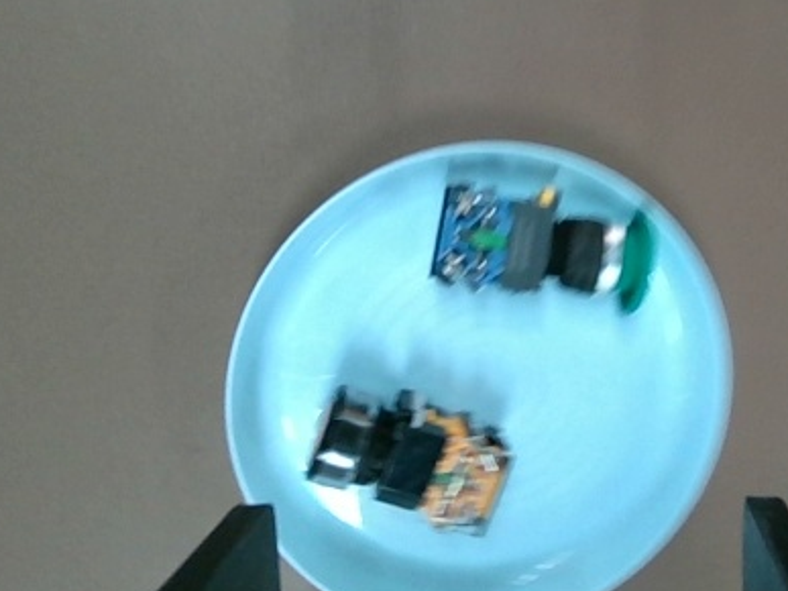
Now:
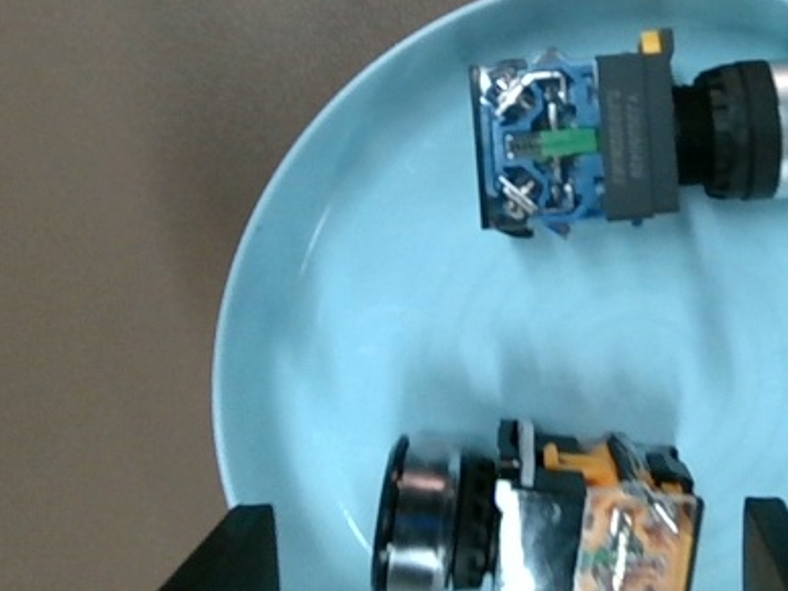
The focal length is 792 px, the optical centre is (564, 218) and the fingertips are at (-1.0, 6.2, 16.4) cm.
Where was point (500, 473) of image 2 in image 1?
[399, 419]
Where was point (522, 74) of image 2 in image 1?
[474, 196]
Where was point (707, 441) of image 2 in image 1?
[523, 426]
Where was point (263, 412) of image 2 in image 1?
[255, 352]
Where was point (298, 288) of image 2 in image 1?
[297, 282]
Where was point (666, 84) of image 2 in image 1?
[551, 221]
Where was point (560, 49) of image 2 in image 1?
[498, 186]
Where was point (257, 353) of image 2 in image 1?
[263, 316]
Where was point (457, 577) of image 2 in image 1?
[360, 474]
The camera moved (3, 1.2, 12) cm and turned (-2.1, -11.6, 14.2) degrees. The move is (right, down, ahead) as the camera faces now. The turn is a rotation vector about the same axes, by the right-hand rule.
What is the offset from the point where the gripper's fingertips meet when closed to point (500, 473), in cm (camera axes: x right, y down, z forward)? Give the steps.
Match in image 1: (399, 419)
Lens distortion: small
With the camera's turn undone = (399, 419) rotated by (2.1, 11.6, -14.2) degrees = (610, 400)
Disparity in x = 610 - 500 = 110 px
Pixels from centre = 610 - 564 = 46 px
Depth = (focal length · move right - pixels from centre · move ahead) / disparity = (792 · 3 - 46 · 12) / 110 = (2376 - 552) / 110 = 1824 / 110 = 16.6 cm
Right of the camera = (x - centre x) · depth / focal length = (500 - 564) · 16.6 / 792 = -1.3 cm
Down from the camera = (y - centre y) · depth / focal length = (473 - 218) · 16.6 / 792 = 5.3 cm
Offset = (right, down, depth) - fingertips = (-1.3, 5.3, 16.6) - (-1.0, 6.2, 16.4) = (-0.3, -0.9, 0.2) cm
Between the fingers? yes
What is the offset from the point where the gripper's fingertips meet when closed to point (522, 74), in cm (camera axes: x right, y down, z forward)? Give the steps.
Match in image 1: (474, 196)
Lens distortion: small
With the camera's turn undone = (474, 196) rotated by (2.1, 11.6, -14.2) degrees = (627, 170)
Disparity in x = 627 - 522 = 105 px
Pixels from centre = 627 - 564 = 63 px
Depth = (focal length · move right - pixels from centre · move ahead) / disparity = (792 · 3 - 63 · 12) / 105 = (2376 - 756) / 105 = 1620 / 105 = 15.4 cm
Right of the camera = (x - centre x) · depth / focal length = (522 - 564) · 15.4 / 792 = -0.8 cm
Down from the camera = (y - centre y) · depth / focal length = (74 - 218) · 15.4 / 792 = -2.8 cm
Offset = (right, down, depth) - fingertips = (-0.8, -2.8, 15.4) - (-1.0, 6.2, 16.4) = (0.2, -9.0, -1.0) cm
Between the fingers? no
